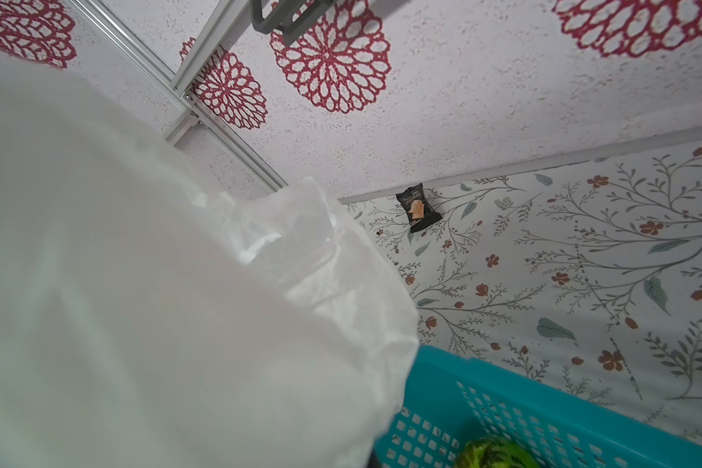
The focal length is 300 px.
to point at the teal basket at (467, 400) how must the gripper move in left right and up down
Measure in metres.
Right 0.120 meters, down 0.164 meters
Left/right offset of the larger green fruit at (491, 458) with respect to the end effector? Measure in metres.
Right 0.122 meters
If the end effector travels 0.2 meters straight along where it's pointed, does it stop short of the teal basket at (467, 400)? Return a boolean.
False
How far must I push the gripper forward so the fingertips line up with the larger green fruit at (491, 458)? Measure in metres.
0.060 meters
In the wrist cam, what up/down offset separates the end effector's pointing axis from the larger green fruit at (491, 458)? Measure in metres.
Down 0.166 meters
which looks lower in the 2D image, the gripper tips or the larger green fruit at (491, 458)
The larger green fruit at (491, 458)
